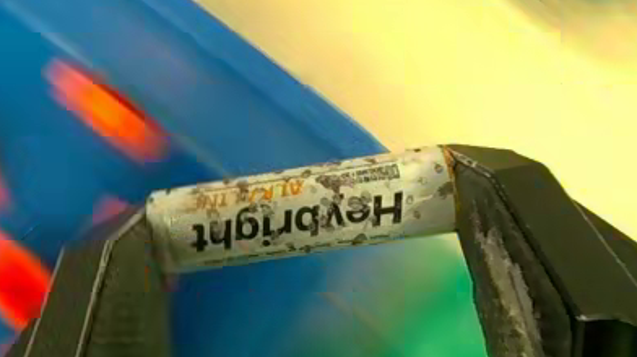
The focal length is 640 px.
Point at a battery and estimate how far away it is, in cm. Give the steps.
Pixel: (381, 198)
Endpoints: (154, 233), (453, 188)
Size in the image = sqrt((453 - 154)**2 + (233 - 188)**2) = 302 px
Actual size ~ 4.5 cm
Depth = focal length * actual size / size in the image = 640 * 4.5 / 302 = 9.5 cm
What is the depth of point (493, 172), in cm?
8.1
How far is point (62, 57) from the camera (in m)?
0.209
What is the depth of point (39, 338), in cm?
6.9
